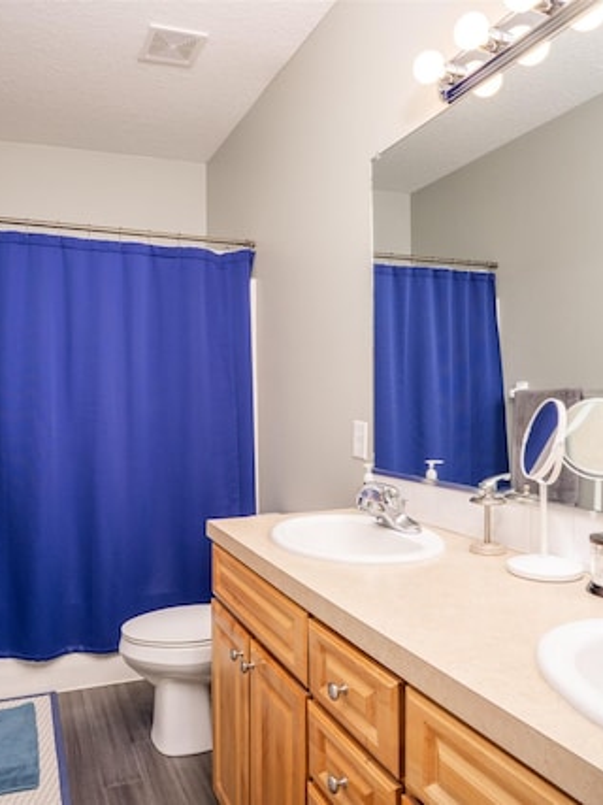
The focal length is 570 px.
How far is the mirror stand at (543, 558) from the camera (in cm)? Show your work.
Opposite edges: (543, 483), (543, 582)
Real size ~ 19.5 cm
Apparent size = 582 - 483 = 99 px
Depth = focal length * real size / apparent size = 570 * 19.5 / 99 = 112.3 cm
